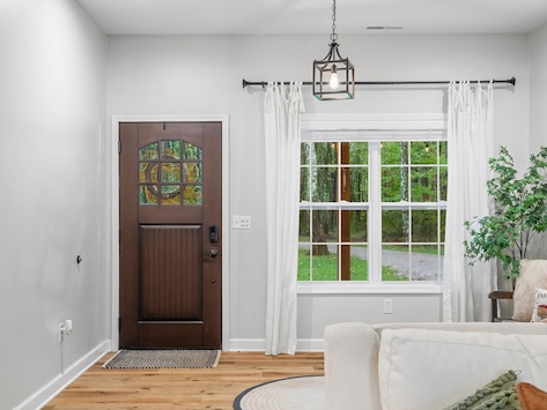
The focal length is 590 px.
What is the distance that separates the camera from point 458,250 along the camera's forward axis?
15.8 ft

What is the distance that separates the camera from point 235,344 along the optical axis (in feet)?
16.4

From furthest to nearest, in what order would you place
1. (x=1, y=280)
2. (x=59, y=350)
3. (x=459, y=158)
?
1. (x=459, y=158)
2. (x=59, y=350)
3. (x=1, y=280)

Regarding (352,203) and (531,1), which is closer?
(531,1)

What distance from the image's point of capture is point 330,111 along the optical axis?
503 cm

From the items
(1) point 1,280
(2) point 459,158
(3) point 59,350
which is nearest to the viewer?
(1) point 1,280

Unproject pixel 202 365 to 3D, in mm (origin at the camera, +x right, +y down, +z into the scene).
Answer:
(-544, 1240, 4508)

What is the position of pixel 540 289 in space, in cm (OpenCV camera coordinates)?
(179, 57, 387)

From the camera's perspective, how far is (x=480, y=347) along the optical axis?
147 cm

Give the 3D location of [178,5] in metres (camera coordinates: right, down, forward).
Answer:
(-0.70, -1.47, 4.35)

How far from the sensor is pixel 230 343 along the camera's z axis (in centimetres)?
499

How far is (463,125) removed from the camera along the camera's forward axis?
192 inches

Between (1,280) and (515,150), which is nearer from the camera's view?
(1,280)

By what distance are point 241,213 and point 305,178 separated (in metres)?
0.65

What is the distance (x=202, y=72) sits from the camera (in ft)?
16.5

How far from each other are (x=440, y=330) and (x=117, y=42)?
431cm

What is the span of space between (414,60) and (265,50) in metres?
1.28

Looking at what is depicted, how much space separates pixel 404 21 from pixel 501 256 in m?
2.00

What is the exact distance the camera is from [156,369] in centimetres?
443

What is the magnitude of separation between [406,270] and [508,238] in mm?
1041

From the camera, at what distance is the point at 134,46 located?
508 cm

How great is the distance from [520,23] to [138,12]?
119 inches

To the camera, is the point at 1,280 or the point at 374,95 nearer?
the point at 1,280
